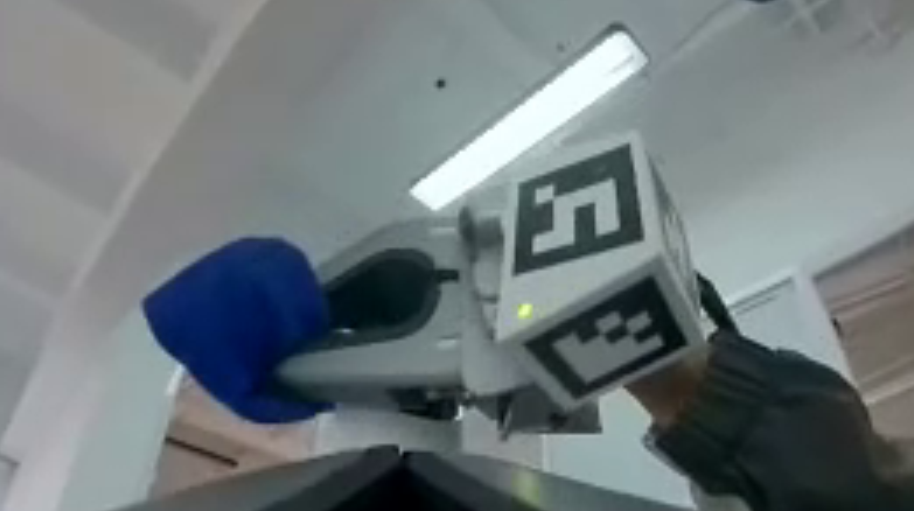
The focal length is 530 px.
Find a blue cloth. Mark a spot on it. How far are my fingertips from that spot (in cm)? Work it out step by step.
Where the fingertips would meet: pixel (437, 441), depth ≈ 11.0 cm
Blue cloth: pixel (246, 302), depth ≈ 24.2 cm
Ahead = object depth − fingertip depth = 24.2 − 11.0 = 13.2 cm
Right of the fingertips ≈ -8.1 cm
Down from the fingertips ≈ -0.4 cm
Total distance = √(ahead² + right² + down²) = √(13.2² + (-8.1)² + (-0.4)²) = 15.5 cm
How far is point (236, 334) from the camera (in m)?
0.24
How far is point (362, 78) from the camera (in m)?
2.91
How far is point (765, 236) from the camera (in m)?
2.10
